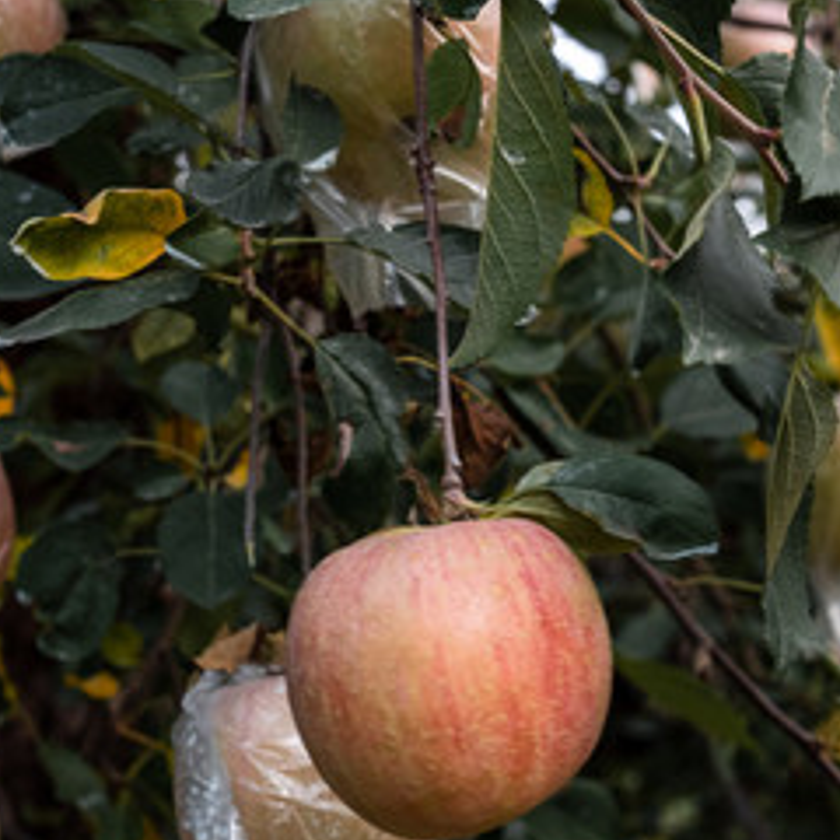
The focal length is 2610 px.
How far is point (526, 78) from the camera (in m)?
0.679
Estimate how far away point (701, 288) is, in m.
0.712
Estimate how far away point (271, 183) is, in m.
0.740
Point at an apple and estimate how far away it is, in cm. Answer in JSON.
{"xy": [449, 673], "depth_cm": 64.1}
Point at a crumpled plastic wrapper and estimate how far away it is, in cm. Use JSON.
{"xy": [383, 103], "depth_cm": 78.6}
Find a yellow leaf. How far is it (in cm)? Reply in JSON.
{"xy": [103, 236], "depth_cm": 73.4}
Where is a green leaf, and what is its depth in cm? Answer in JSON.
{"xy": [523, 180], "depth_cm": 67.4}
